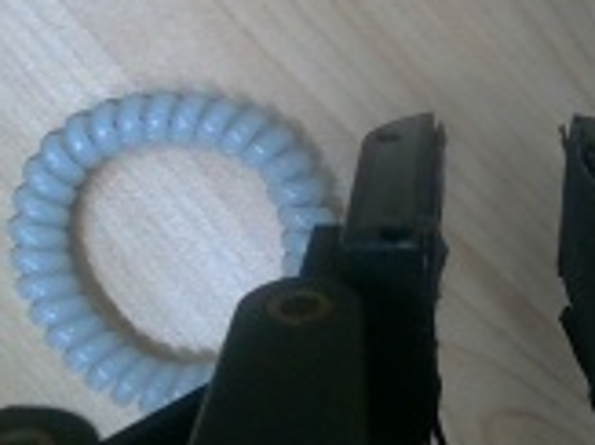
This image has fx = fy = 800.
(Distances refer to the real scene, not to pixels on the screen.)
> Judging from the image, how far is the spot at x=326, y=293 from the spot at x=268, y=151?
About 0.06 m.
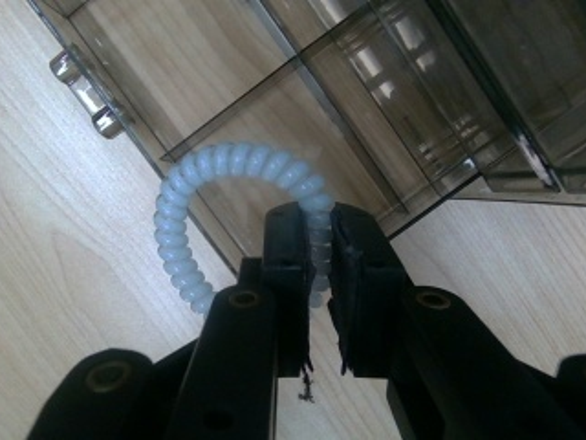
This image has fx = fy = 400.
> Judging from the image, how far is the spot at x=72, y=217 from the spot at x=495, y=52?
About 0.16 m.
